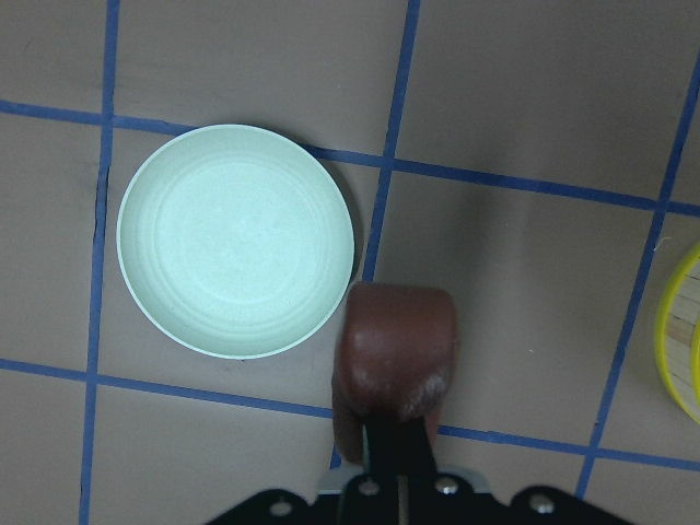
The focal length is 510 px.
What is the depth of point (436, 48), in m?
0.418
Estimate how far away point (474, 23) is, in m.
0.414
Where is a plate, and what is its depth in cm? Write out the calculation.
Position in the image: (236, 245)
Edges: (117, 241), (352, 241)
Apparent size = 352 - 117 = 235 px
Actual size ≈ 19.9 cm
Depth = focal length × actual size / apparent size = 510 × 19.9 / 235 = 43.2 cm
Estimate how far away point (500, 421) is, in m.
0.484
